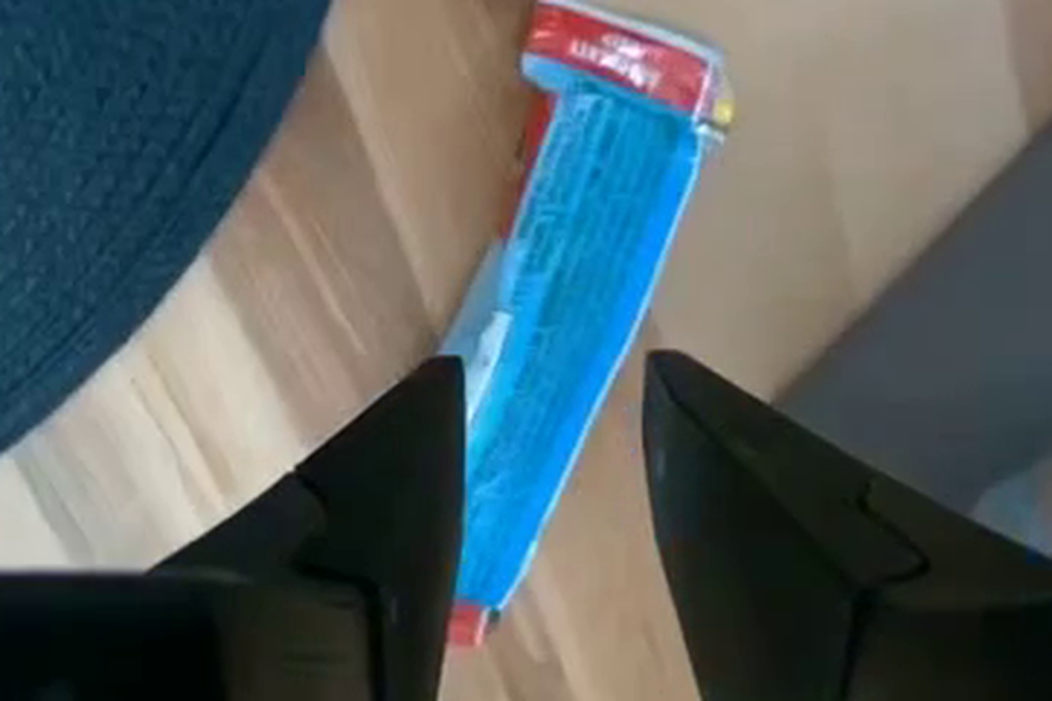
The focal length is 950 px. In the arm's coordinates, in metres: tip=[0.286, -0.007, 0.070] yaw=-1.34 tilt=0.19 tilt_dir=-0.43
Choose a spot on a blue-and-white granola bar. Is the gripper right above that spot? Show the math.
Blue-and-white granola bar: pixel (582, 289)
Spot straight below the gripper: (490, 274)
Offset right in the picture ≈ 0.017 m
Offset up in the picture ≈ -0.003 m
Picture right, in the arm's axes = (cos(yaw), sin(yaw)) = (cos(-1.34), sin(-1.34)) = (0.229, -0.973)
Picture up, in the arm's axes = (-sin(yaw), cos(yaw)) = (0.973, 0.229)
Move = offset right × picture right + offset up × picture up = 0.017 × (0.229, -0.973) + (-0.003) × (0.973, 0.229) = (0.001, -0.017) m
Target = tip + move = (0.286, -0.007) + (0.001, -0.017) = (0.287, -0.024) m
Length of the move = √(0.001² + (-0.017)²) = 0.017 m
Lined up (within 0.02 m)? 0.017 < 0.02, so yes
